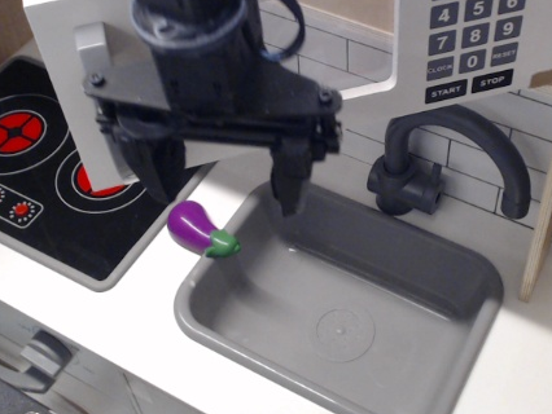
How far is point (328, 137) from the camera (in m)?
0.312
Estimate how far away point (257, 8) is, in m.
0.312
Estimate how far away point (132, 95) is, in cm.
30.5
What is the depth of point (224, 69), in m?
0.281
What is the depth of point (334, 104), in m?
0.299
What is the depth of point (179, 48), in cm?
26.2
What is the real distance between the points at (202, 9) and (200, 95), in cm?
4.6
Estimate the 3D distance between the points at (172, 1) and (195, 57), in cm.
2.7
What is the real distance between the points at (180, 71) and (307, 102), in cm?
4.9
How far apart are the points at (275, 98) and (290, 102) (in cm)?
0.6
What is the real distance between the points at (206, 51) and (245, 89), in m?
0.036
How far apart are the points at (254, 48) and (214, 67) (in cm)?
3.9
